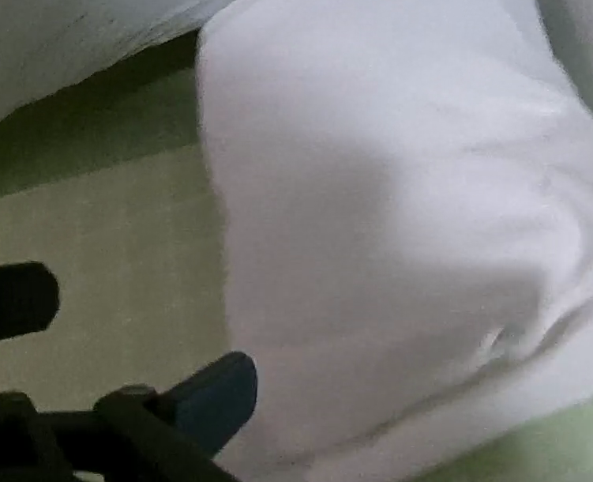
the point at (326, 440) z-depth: 30 cm
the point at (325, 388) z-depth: 32 cm
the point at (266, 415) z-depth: 32 cm
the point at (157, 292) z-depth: 40 cm
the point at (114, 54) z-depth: 41 cm
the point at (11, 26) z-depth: 37 cm
